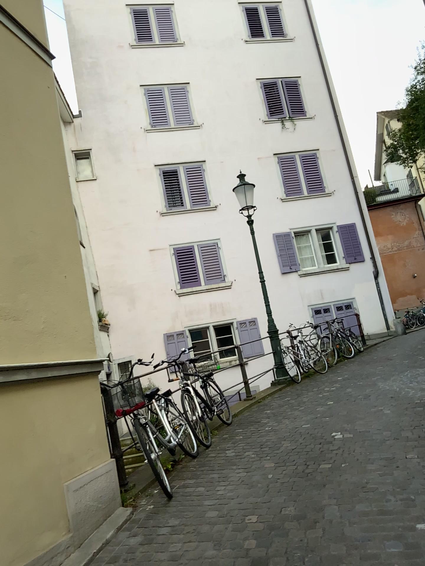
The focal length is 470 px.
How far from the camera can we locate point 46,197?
3.86 m

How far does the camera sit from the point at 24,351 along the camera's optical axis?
3162 mm

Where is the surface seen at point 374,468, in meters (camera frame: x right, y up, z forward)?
(1.28, -1.49, 3.75)

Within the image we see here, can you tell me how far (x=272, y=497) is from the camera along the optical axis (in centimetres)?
353

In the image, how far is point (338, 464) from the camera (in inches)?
157

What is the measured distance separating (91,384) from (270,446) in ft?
6.75

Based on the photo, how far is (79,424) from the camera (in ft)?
11.7

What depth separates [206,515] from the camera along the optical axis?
11.3ft

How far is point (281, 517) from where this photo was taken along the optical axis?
3.19m

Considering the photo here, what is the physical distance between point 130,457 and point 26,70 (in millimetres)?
3656

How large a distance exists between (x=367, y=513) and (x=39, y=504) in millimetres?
2080

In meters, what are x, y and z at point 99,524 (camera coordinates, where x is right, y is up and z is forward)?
(-0.83, -1.76, 3.44)

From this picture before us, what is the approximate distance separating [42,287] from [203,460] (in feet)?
8.19

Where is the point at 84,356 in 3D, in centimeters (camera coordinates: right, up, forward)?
(-106, -61, 389)

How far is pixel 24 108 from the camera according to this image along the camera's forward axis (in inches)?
152

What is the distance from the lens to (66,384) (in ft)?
11.7
